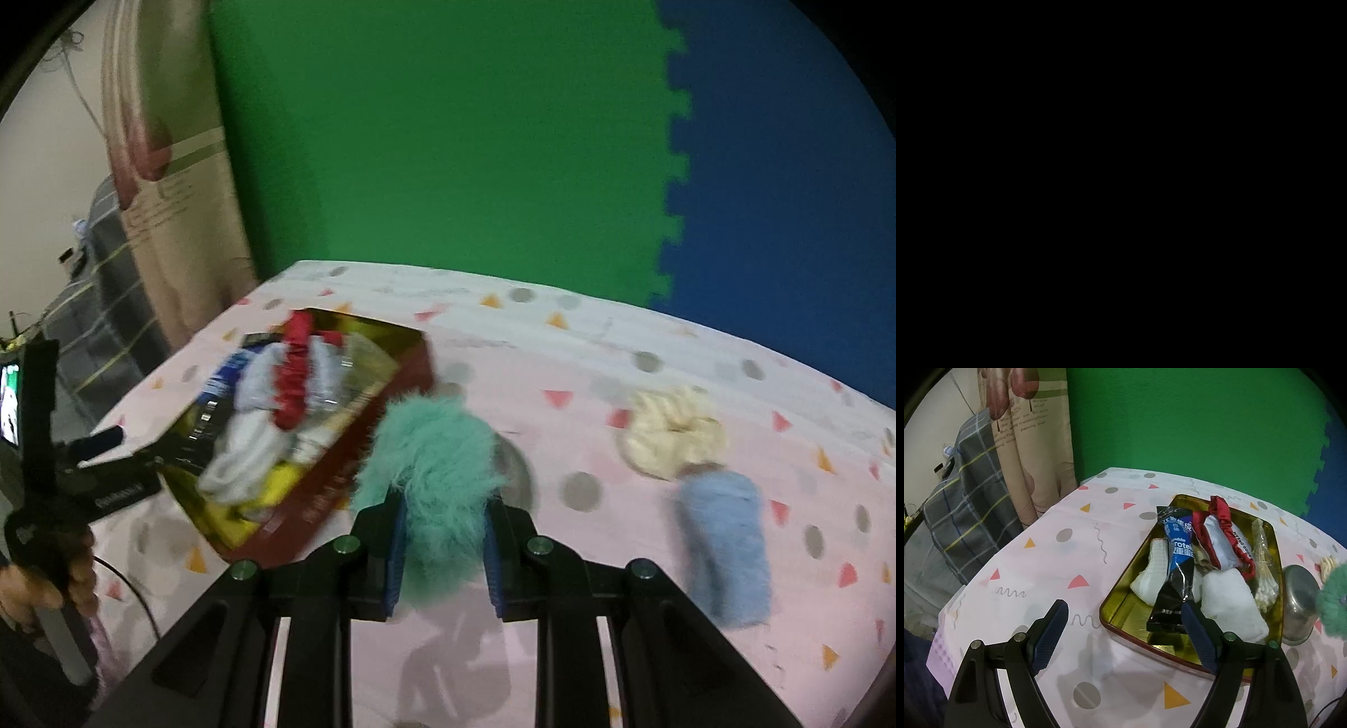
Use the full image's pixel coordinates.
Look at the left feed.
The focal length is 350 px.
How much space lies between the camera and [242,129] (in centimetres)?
48.1

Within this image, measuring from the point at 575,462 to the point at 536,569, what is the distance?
185 mm

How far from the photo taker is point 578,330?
0.34m

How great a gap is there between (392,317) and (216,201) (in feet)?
1.57

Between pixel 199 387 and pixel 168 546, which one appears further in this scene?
pixel 199 387

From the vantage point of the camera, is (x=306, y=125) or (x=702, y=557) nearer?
(x=702, y=557)

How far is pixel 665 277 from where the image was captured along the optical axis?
33.5 centimetres

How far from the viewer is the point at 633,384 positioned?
0.926ft

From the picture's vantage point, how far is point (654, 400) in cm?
23.1

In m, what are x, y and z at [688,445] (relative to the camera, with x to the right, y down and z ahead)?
(0.178, 0.043, 0.200)

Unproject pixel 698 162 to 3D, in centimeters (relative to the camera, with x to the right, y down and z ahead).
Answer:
(26.6, -23.2, 22.3)

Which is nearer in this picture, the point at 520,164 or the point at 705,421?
the point at 705,421

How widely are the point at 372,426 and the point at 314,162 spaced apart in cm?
50.0

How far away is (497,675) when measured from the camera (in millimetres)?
141

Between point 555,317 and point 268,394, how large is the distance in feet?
0.98

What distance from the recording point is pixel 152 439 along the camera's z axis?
0.30 m

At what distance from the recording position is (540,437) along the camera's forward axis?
0.851 ft
